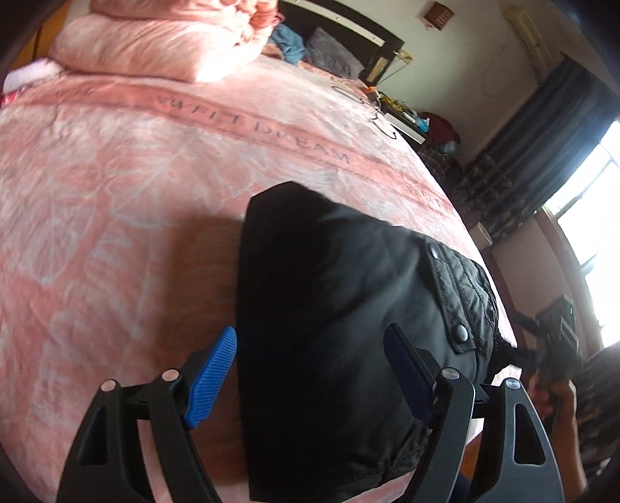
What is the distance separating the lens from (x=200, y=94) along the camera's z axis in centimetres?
36.2

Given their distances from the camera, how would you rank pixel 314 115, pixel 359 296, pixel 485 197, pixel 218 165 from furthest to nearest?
pixel 485 197, pixel 314 115, pixel 218 165, pixel 359 296

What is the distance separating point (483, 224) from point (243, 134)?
8.130 feet

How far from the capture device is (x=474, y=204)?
6.734ft

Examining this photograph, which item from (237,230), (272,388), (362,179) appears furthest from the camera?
(362,179)

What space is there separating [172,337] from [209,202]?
0.491 ft

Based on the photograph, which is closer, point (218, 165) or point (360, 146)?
point (218, 165)

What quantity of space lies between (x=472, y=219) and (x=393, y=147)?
1987mm

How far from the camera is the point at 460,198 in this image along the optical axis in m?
2.221

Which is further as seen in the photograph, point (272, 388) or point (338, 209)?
point (338, 209)

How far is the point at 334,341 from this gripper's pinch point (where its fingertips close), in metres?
0.021

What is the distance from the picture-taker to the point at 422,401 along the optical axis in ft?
0.215

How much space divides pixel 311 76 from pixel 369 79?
2.729ft

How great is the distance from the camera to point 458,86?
56.37 inches

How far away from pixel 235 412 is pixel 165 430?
120 millimetres

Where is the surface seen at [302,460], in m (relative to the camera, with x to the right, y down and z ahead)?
(-0.004, 0.118, 0.106)

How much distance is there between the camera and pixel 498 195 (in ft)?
5.845

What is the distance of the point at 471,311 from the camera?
0.650 feet

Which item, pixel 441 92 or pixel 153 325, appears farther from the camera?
pixel 441 92

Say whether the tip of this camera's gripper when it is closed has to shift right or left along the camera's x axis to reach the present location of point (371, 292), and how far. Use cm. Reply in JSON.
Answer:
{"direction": "right", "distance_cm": 4.4}

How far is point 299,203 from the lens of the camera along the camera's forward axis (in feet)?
0.633

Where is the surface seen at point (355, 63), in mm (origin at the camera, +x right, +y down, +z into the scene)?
(313, -1363, 1174)

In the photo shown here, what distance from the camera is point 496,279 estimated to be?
1796mm

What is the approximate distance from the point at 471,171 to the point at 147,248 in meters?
2.925

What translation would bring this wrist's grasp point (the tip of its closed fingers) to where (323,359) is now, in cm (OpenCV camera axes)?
(0.8, 2.2, 0.1)

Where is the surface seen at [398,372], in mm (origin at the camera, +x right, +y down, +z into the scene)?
(38, 47, 89)

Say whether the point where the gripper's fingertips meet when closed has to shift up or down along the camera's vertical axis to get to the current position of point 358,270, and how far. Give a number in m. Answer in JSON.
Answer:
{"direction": "up", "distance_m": 0.029}
